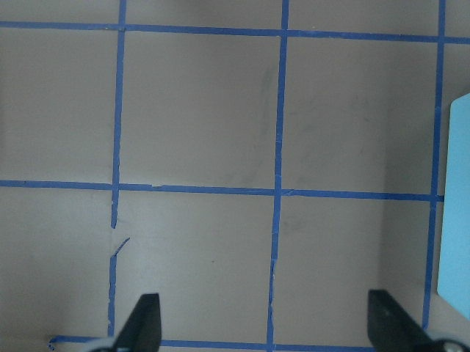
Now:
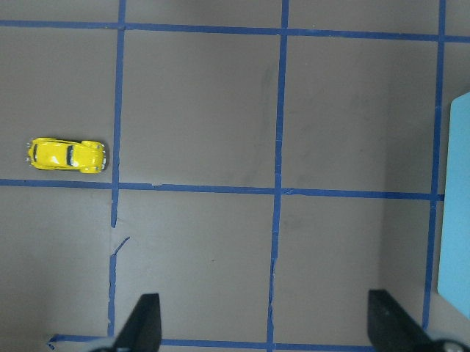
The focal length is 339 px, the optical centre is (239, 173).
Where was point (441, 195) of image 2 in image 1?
[441, 196]
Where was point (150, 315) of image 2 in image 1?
on the gripper
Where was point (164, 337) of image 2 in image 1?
[164, 338]
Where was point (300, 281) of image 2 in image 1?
[300, 282]
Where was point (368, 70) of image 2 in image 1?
[368, 71]
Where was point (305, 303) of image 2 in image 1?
[305, 304]
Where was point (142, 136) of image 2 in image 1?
[142, 137]
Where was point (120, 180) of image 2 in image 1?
[121, 181]
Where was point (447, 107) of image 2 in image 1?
[447, 108]
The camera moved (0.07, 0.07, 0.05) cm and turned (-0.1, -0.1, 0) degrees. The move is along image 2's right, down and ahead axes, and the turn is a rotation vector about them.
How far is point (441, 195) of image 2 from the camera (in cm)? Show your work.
Same point in image 1: (441, 196)
Lens distortion: small
Corrected for the turn = (441, 196) rotated by (0.1, 0.1, 0) degrees = (442, 195)
Disparity in x = 442 − 441 = 1 px, too small to triangulate
Depth ≈ 51.7 cm
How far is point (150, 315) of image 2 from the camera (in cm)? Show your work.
Same point in image 1: it moves with the camera, so can't triangulate
Depth ≈ 12.9 cm
